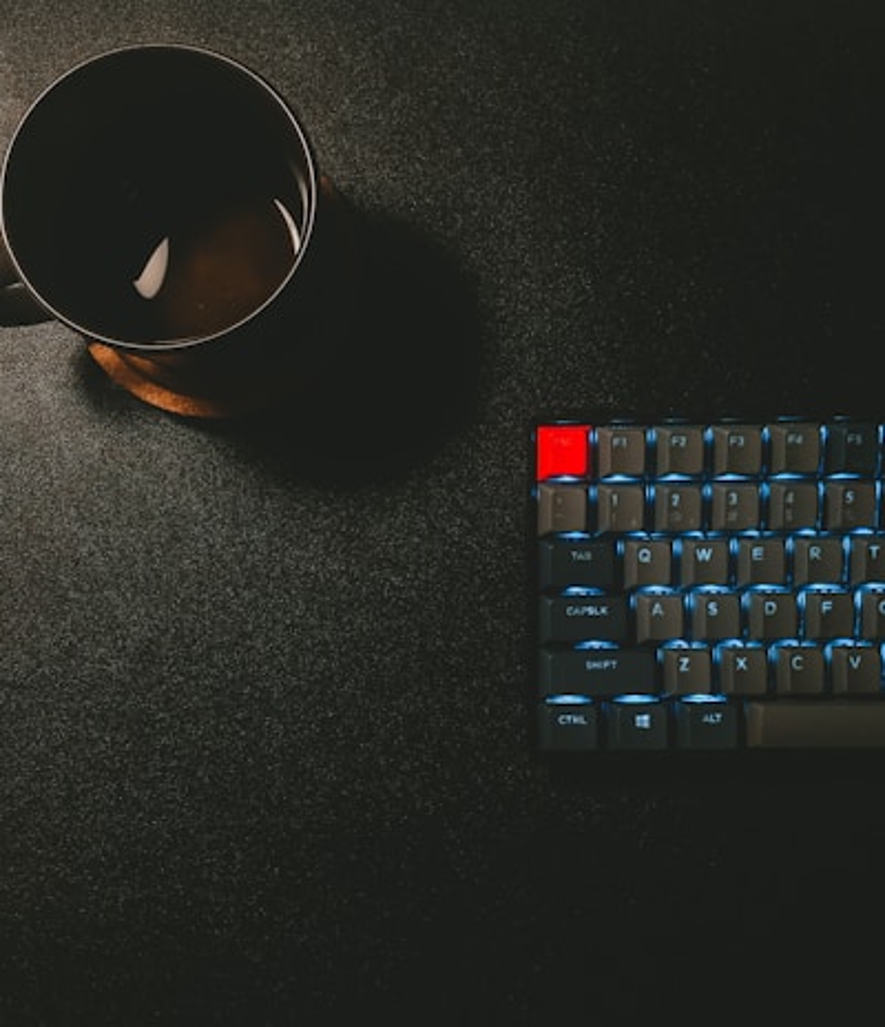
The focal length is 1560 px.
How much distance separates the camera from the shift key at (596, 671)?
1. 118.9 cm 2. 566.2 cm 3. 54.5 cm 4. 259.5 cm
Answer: 3.
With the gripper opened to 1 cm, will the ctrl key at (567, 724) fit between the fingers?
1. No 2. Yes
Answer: 1.
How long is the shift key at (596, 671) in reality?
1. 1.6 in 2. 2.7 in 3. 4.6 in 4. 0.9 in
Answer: 1.
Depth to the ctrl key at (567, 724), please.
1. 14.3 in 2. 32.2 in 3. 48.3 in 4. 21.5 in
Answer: 4.
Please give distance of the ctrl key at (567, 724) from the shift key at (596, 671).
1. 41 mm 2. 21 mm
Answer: 2.
